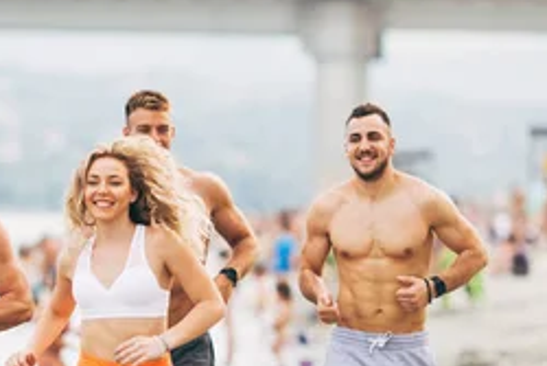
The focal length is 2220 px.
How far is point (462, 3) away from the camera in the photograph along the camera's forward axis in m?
74.1

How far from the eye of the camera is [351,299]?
29.6ft

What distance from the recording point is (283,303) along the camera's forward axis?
2908cm

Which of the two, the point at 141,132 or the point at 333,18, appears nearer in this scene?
the point at 141,132

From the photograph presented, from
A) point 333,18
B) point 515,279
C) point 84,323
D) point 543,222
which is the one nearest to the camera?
point 84,323

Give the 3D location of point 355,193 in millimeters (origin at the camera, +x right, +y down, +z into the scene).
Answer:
(335, 45, 9136)

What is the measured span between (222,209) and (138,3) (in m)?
64.0

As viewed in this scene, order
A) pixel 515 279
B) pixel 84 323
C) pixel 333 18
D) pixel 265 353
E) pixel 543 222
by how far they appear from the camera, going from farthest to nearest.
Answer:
pixel 333 18 > pixel 543 222 > pixel 515 279 > pixel 265 353 > pixel 84 323

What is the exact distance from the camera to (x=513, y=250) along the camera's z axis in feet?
150

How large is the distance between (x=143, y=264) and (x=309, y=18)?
216 feet

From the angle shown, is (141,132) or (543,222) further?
(543,222)

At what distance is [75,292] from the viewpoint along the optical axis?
8023 millimetres

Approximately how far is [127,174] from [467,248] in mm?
1730

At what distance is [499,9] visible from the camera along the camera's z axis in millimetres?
73714

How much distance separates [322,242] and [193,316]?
1.24 metres

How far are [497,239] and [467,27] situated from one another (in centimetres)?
2108

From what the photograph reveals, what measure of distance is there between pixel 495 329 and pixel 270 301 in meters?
14.6

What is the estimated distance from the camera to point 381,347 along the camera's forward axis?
8.95 metres

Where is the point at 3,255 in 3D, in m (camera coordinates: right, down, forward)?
(-1.03, 0.28, 8.46)

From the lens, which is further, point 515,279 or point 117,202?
point 515,279

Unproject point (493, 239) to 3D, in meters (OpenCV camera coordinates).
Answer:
(5.88, 1.53, 59.93)

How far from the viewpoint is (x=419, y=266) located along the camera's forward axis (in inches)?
357

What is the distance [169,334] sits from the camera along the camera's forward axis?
7904mm
